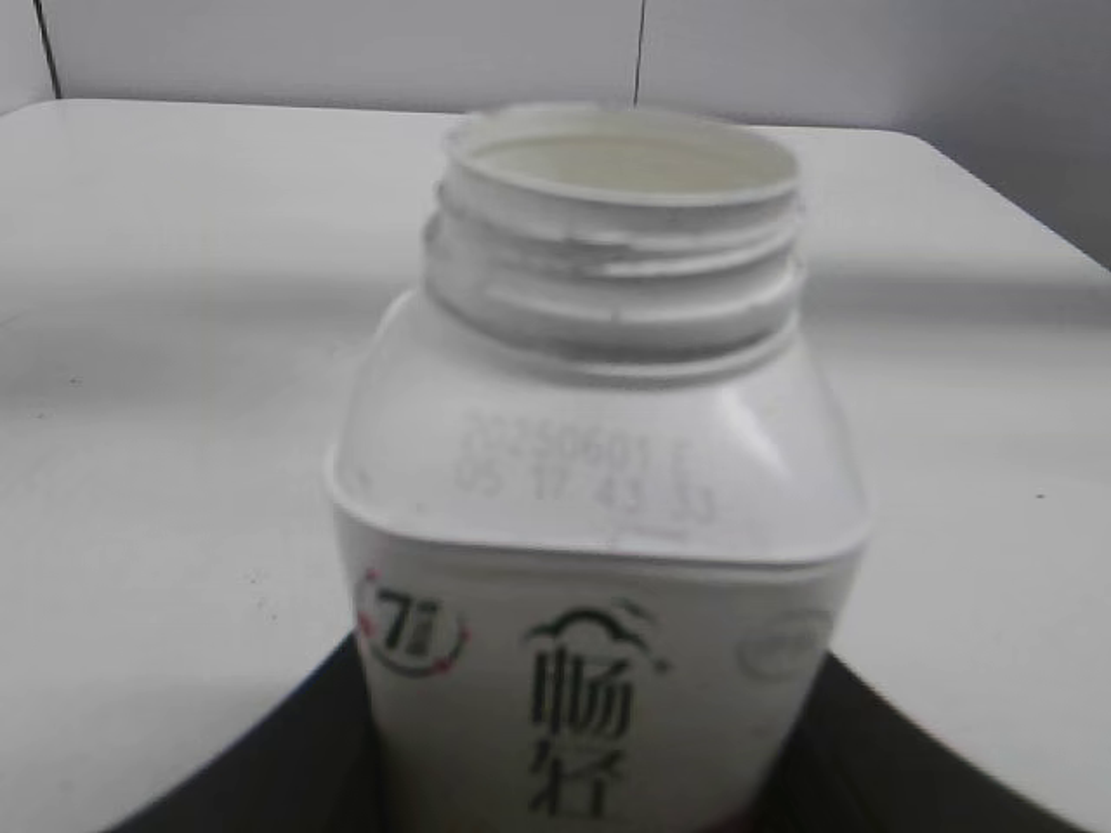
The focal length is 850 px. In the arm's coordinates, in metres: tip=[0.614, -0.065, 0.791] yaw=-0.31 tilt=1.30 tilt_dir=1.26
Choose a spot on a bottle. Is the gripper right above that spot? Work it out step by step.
Bottle: at (653, 623)
Going straight down, the gripper lands at: (567, 828)
Offset right in the image ≈ 0.005 m
Offset up in the image ≈ -0.028 m, after correcting for the viewing angle (in raw pixels, the point is above the landing spot)
Image right, in the arm's axes = (cos(yaw), sin(yaw)) = (cos(-0.31), sin(-0.31)) = (0.952, -0.305)
Image up, in the arm's axes = (-sin(yaw), cos(yaw)) = (0.305, 0.952)
Move = offset right × image right + offset up × image up = 0.005 × (0.952, -0.305) + (-0.028) × (0.305, 0.952) = (-0.004, -0.028) m
Target = tip + move = (0.614, -0.065) + (-0.004, -0.028) = (0.610, -0.093) m
Length of the move = √((-0.004)² + (-0.028)²) = 0.028 m
Lined up (within 0.02 m)? 0.028 ≥ 0.02, so no
